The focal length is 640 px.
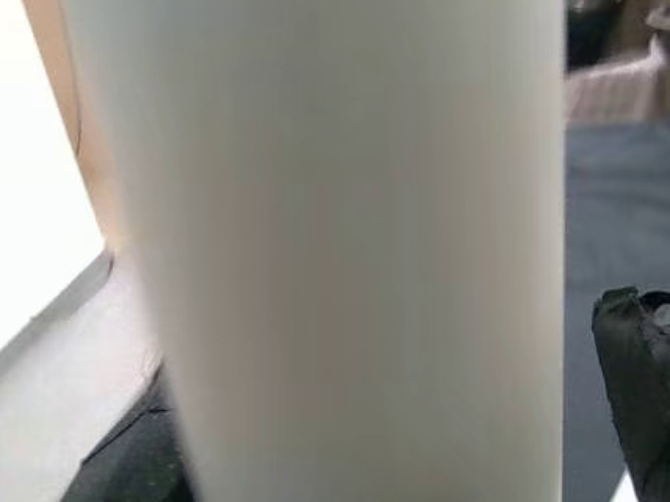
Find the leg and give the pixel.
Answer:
(335, 258)

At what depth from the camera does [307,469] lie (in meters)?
0.056

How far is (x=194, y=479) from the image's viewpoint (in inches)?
2.52

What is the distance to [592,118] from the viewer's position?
2.151ft

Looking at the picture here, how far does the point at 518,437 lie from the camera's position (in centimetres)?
6.0

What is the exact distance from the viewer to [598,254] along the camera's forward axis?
1.233 ft

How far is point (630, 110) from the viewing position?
2.188 ft

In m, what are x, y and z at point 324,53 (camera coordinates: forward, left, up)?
(0.046, 0.001, 0.014)

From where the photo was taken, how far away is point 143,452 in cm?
6.8

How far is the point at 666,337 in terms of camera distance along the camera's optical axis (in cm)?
7.6

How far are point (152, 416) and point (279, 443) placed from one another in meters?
0.023

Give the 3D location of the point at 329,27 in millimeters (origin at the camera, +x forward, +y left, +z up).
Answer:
(46, 0, 16)
